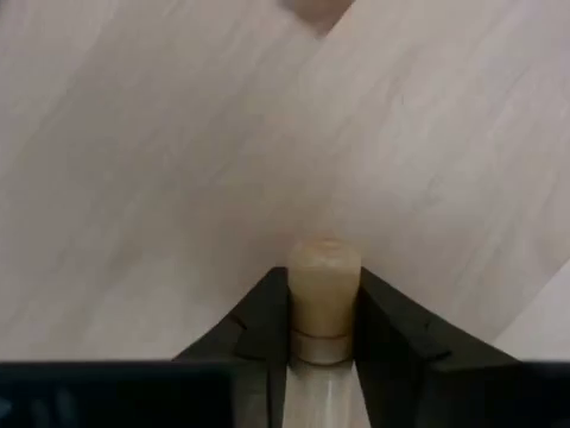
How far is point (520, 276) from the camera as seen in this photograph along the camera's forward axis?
121 millimetres

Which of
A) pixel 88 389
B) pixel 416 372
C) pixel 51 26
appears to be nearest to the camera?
pixel 88 389

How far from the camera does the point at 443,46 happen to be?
111 mm

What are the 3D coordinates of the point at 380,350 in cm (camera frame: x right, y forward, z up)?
(1.9, 7.5, -2.7)

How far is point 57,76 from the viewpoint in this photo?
10.6 cm

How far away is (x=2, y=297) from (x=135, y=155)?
6.0 centimetres

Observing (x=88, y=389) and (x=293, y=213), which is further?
(x=293, y=213)

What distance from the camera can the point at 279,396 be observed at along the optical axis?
75mm

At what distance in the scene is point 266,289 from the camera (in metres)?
0.09

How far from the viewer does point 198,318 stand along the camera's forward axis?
0.12 metres

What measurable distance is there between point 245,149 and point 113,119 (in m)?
0.04

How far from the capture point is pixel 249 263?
0.12 metres

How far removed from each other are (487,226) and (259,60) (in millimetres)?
85

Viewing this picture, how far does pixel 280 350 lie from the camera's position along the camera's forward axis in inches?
2.92

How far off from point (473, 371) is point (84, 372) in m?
0.04

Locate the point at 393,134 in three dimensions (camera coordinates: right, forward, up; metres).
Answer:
(0.032, 0.113, 0.023)

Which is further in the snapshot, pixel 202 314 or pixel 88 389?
pixel 202 314

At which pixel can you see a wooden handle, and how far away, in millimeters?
[322,272], 87 millimeters
